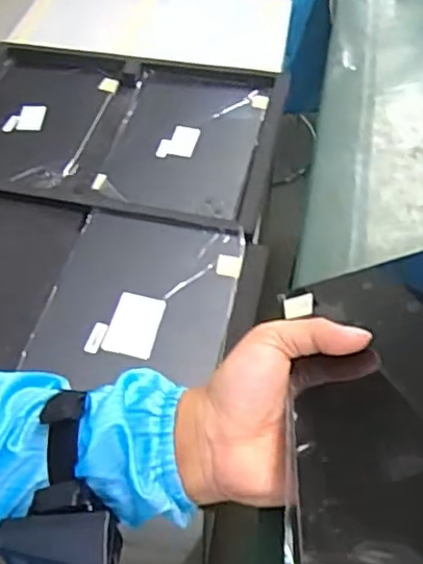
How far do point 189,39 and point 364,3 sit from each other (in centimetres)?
39.7

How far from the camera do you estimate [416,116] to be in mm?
629

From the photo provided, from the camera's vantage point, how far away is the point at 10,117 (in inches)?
30.08

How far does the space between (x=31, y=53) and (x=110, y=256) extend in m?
0.39

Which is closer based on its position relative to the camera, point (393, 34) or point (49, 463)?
point (49, 463)

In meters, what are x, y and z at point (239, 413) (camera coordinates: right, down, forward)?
(0.015, 0.077, 0.393)

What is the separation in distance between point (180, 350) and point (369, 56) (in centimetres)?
38.9

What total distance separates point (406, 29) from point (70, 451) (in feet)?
1.99

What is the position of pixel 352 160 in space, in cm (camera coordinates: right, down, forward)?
(12.9, -11.3, 58.8)

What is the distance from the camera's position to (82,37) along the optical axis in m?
1.07

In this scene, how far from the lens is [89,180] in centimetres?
70.9

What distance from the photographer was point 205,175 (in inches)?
27.90

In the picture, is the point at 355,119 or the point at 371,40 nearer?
the point at 355,119

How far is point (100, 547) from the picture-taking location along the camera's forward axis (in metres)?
0.38

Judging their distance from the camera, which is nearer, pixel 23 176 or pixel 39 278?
pixel 39 278

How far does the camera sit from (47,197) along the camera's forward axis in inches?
26.55

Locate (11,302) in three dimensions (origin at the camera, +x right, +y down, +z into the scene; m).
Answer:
(-0.195, 0.021, 0.611)

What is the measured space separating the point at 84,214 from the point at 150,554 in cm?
39.8

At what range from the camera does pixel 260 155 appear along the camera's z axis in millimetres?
733

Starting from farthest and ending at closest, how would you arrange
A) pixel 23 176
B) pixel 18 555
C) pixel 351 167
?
pixel 23 176
pixel 351 167
pixel 18 555

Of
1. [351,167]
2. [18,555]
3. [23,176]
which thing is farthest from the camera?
[23,176]

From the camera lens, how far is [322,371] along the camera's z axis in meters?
0.41

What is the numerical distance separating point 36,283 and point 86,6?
0.62 meters
